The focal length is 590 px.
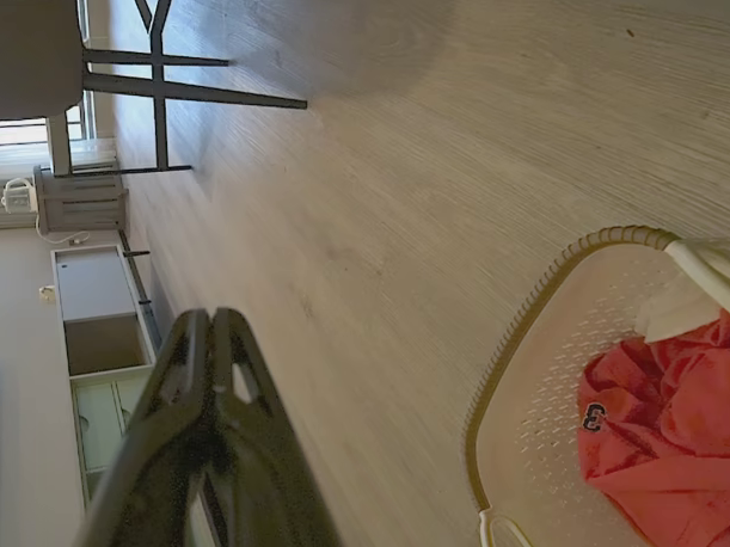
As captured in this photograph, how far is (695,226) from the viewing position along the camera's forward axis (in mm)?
514

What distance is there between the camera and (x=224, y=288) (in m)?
1.72

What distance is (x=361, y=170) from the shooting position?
945 millimetres

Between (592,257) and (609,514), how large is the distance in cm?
25.2

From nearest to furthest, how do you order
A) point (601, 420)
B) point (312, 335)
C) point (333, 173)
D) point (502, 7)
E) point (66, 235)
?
point (601, 420) → point (502, 7) → point (333, 173) → point (312, 335) → point (66, 235)

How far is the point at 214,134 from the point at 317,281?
715 millimetres

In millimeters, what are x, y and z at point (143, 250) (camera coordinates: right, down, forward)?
(-1125, -112, 2880)

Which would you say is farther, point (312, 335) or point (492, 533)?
point (312, 335)

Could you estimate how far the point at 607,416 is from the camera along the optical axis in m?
0.51

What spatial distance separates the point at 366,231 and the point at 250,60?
594 millimetres

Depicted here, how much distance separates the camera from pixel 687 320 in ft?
1.50

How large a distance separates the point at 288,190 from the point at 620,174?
750mm

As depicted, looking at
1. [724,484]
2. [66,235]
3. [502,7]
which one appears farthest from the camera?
[66,235]

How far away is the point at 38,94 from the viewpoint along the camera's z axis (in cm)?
84.0

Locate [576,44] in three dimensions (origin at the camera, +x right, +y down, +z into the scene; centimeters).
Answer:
(18.4, -20.6, 57.4)

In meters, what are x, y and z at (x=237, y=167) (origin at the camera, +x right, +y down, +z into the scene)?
(-0.326, -0.275, 1.492)

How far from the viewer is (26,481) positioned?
1.99 meters

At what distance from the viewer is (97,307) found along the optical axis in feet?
7.53

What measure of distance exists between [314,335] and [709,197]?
0.80 meters

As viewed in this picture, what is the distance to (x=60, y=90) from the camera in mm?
860

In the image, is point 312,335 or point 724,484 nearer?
point 724,484

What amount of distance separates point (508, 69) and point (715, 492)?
0.41m

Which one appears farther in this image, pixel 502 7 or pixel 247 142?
pixel 247 142
